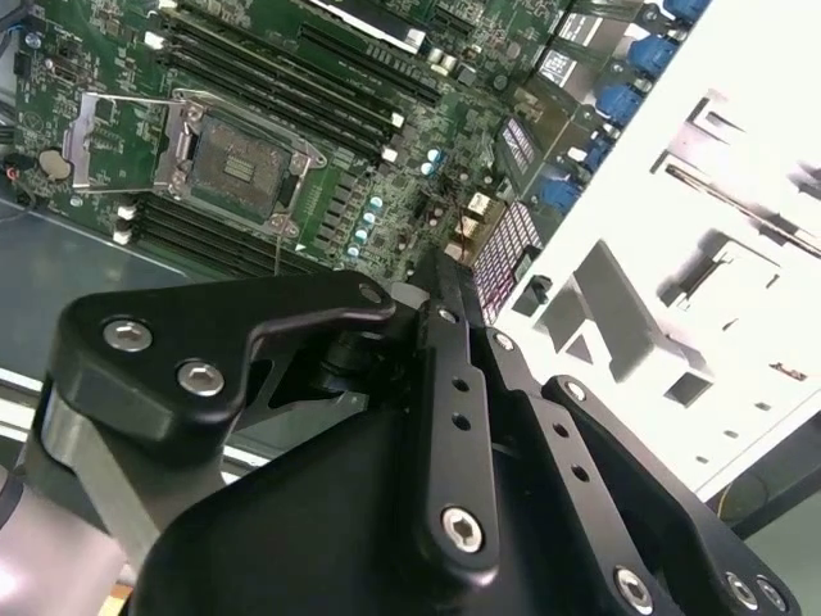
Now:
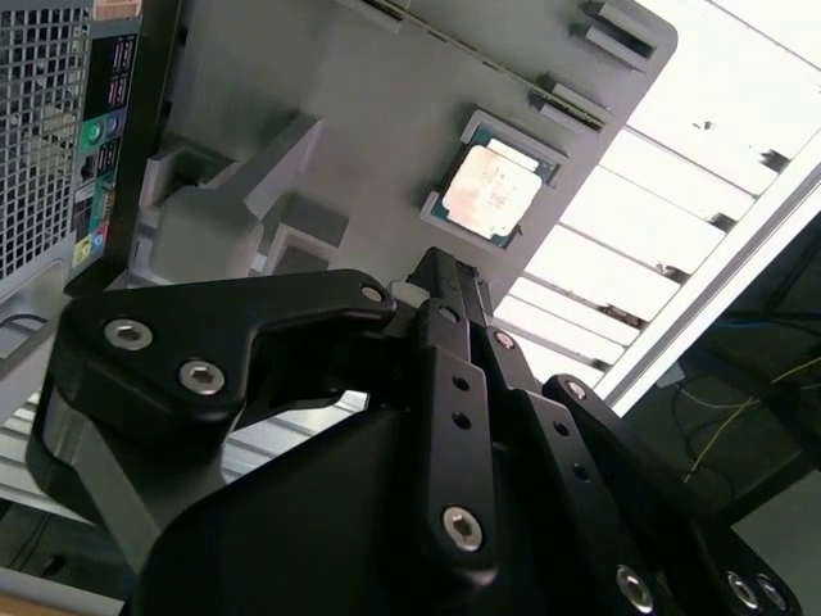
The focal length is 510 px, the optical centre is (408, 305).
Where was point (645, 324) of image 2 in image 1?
[805, 377]
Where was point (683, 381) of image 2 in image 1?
hidden
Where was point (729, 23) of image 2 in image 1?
out of view
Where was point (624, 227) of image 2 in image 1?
[804, 311]
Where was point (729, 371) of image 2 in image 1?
hidden
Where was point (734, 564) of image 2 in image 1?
on the gripper
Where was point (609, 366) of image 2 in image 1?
[770, 407]
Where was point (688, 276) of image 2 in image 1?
out of view
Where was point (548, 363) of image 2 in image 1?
[724, 406]
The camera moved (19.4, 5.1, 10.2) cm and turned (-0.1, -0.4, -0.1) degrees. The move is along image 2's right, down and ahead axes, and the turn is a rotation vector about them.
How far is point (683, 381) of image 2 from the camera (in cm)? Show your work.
Same point in image 1: hidden, so can't triangulate
Depth ≈ 137.4 cm
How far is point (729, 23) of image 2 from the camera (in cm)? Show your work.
Same point in image 1: out of view, so can't triangulate
Depth ≈ 24.3 cm
